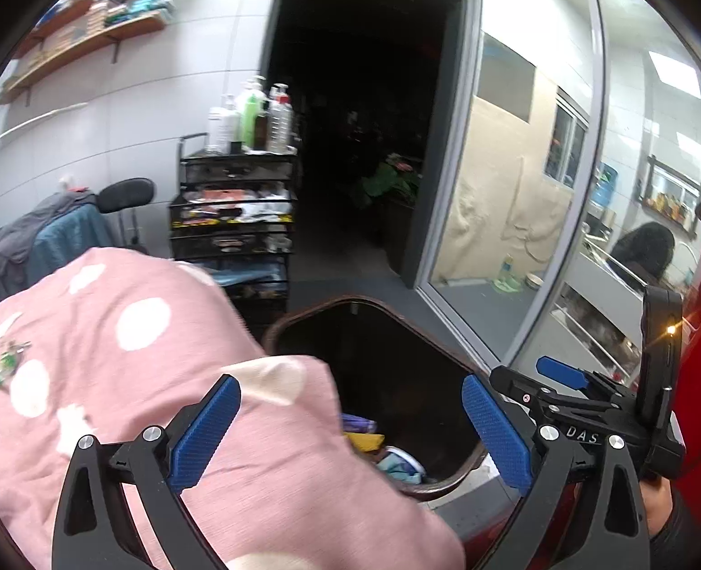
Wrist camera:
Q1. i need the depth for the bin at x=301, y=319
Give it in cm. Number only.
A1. 37.5

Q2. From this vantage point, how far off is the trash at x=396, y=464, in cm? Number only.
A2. 37.4

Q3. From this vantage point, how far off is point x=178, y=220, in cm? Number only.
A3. 57.1

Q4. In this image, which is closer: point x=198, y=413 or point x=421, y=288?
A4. point x=198, y=413

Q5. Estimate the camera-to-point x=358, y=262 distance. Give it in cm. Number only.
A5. 228.4

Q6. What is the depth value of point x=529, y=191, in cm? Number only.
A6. 154.9

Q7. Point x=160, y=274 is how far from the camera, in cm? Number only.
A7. 29.4

